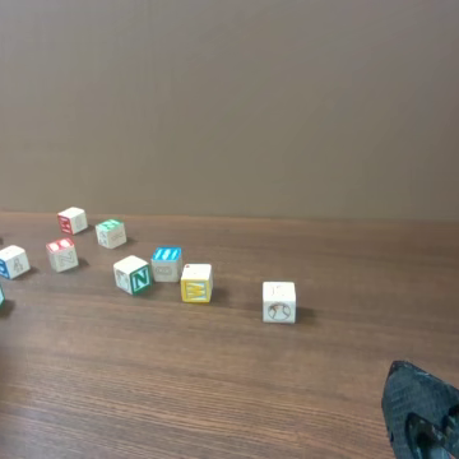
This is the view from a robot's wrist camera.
fingertips → the pale cube seen at column 278, row 291	317 millimeters
